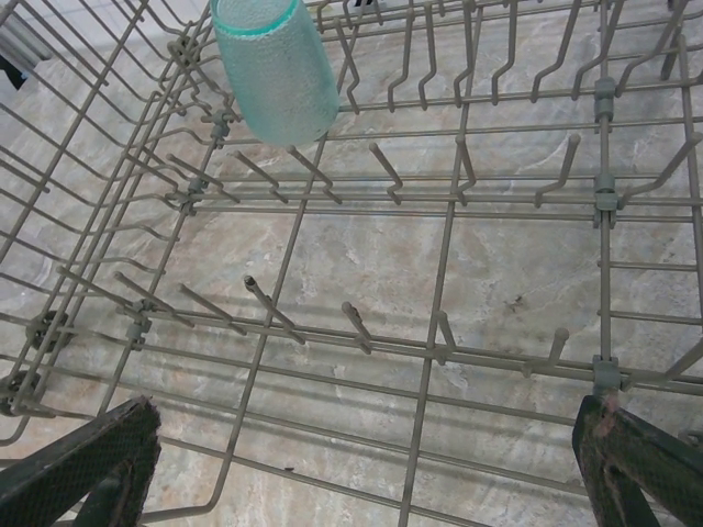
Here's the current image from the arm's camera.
If I drew a straight line from the surface at column 209, row 294 to the surface at column 573, row 34, how long would it be? Measure in centimeters. 37.4
If I drew a straight line from the surface at column 370, row 311 to the surface at column 456, row 233, how long would it be? Measure in centimeters. 8.3
If I drew a straight line from the surface at column 628, row 293 to the surface at column 28, row 427, how long would it be? Measure in centimeters. 45.9
